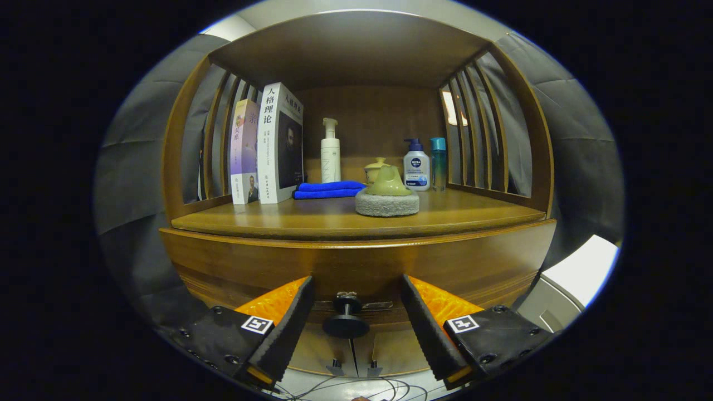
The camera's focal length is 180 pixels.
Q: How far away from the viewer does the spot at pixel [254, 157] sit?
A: around 29.7 centimetres
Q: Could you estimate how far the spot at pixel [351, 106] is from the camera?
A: around 44.1 centimetres
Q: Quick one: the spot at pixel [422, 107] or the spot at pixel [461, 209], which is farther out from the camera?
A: the spot at pixel [422, 107]
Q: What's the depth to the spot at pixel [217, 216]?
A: around 19.7 centimetres
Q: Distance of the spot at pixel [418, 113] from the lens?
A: around 44.1 centimetres
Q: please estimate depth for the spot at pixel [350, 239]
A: around 14.9 centimetres
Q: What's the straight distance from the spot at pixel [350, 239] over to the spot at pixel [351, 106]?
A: around 46.2 centimetres
